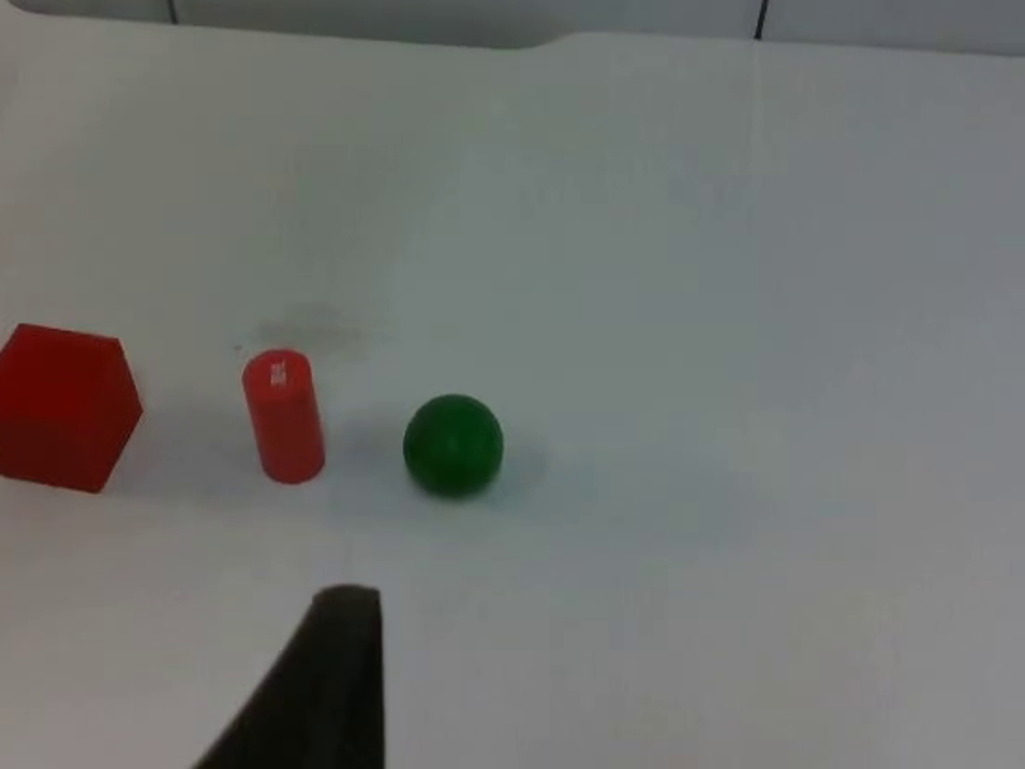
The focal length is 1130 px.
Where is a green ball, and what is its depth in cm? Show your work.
Pixel: (454, 444)
Opposite edges: (454, 394), (454, 498)
Apparent size = 498 - 394 = 104 px
True size ≈ 4.4 cm
Depth = focal length * true size / apparent size = 1130 * 4.4 / 104 = 47.8 cm
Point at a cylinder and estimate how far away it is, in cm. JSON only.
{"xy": [283, 417], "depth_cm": 46.9}
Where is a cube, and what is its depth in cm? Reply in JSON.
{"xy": [54, 405], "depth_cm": 47.2}
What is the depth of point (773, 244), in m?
0.601
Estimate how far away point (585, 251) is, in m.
0.599
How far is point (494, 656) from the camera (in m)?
0.441
